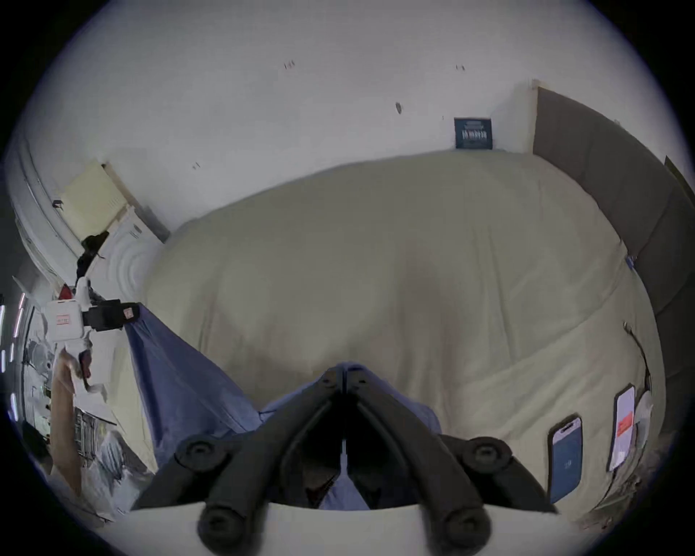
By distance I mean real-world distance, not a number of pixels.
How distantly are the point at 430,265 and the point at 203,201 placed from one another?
1202mm

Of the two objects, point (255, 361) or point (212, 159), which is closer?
point (255, 361)

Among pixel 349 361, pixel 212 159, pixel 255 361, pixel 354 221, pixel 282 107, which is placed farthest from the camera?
pixel 212 159

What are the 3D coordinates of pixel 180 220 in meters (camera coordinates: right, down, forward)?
(-1.106, -0.383, 1.032)

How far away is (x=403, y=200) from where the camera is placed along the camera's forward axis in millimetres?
505

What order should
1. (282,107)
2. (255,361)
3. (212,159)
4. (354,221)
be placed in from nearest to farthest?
(255,361)
(354,221)
(282,107)
(212,159)

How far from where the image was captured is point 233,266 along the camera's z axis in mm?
542

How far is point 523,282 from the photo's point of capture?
28.1 centimetres

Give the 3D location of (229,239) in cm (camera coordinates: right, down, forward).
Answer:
(-42.6, -14.3, 65.7)

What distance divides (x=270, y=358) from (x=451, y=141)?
970mm

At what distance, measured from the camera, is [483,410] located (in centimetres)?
20.7

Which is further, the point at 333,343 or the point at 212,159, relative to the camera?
the point at 212,159

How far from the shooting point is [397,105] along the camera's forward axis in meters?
0.576

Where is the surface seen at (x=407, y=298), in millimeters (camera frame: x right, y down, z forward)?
(102, 34, 340)

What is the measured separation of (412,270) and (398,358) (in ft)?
0.536

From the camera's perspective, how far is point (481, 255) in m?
0.340

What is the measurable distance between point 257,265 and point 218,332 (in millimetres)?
199

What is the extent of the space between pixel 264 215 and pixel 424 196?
0.537 m

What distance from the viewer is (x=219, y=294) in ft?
1.600

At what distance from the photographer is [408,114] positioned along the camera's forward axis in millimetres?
599

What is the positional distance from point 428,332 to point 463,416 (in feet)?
0.458

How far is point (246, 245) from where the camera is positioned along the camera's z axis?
23.00 inches

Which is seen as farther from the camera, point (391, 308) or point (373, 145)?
point (373, 145)
